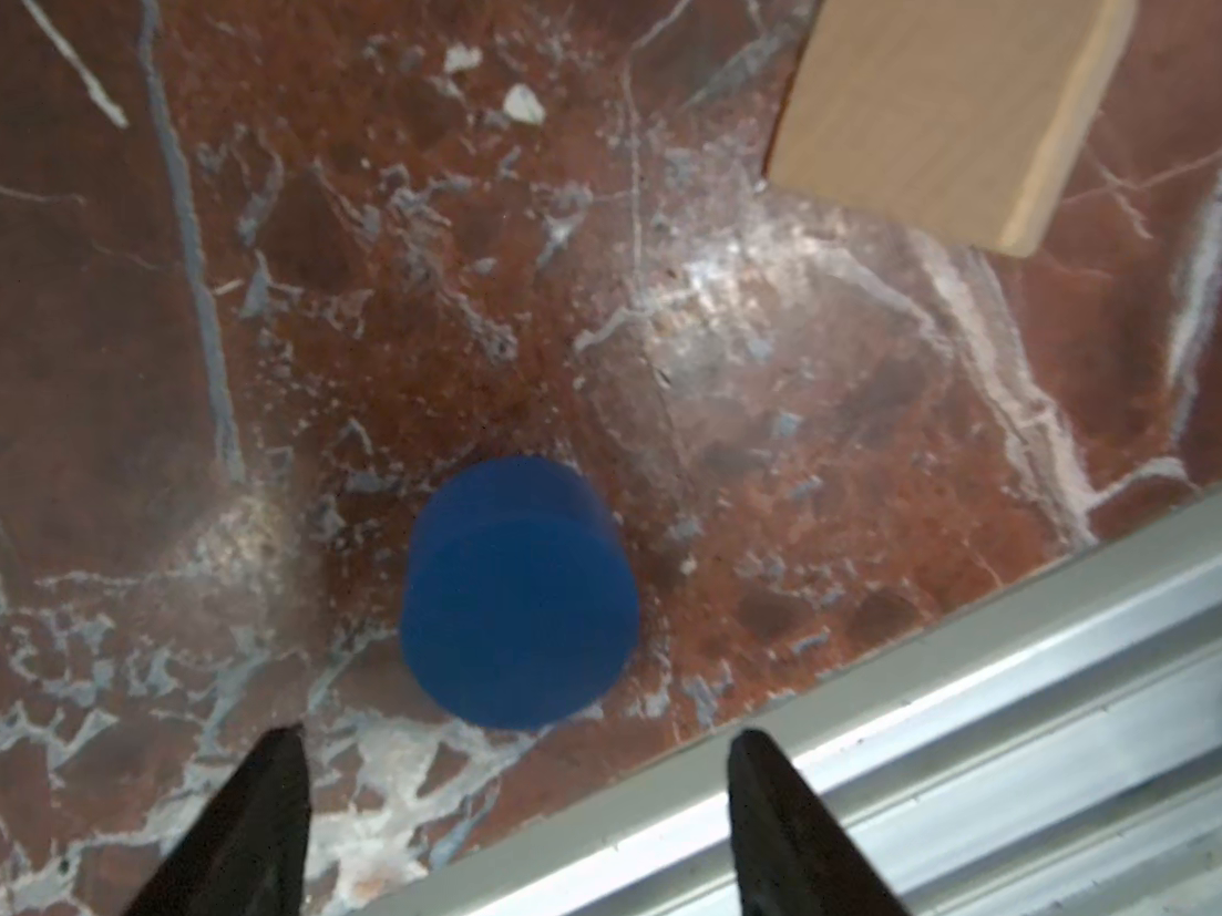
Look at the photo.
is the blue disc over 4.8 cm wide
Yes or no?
no

